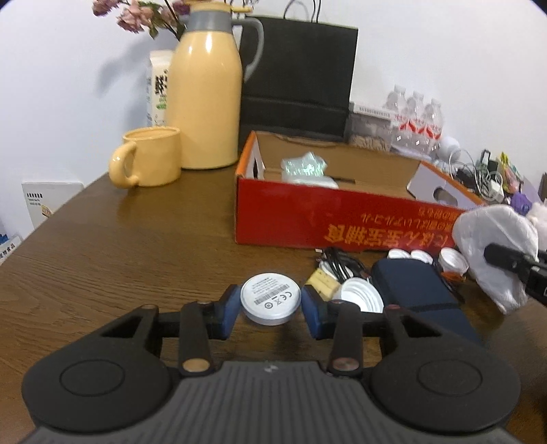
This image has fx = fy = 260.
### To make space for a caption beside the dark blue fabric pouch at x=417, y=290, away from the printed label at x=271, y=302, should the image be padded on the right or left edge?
right

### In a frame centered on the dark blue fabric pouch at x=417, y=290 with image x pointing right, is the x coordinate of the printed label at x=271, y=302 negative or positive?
negative

